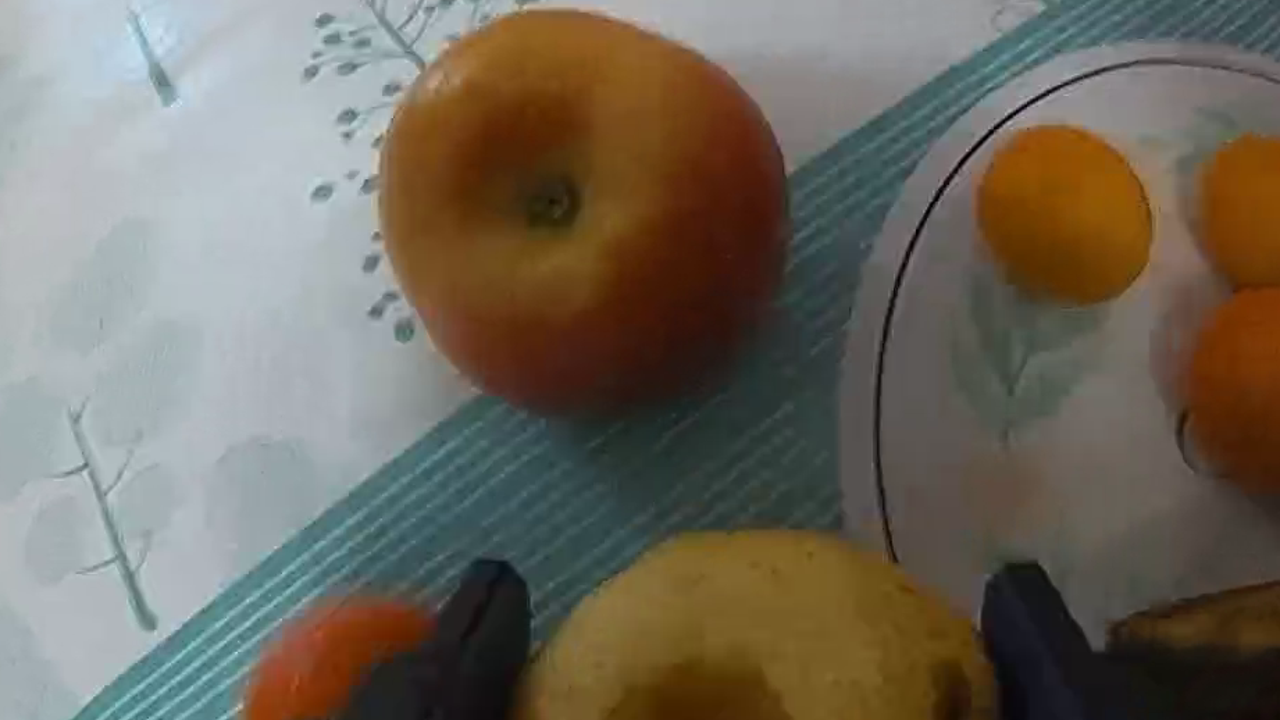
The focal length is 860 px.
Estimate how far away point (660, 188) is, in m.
0.116
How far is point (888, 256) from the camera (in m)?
0.167
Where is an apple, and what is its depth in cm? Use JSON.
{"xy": [583, 192], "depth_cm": 11.7}
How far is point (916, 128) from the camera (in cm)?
17.8
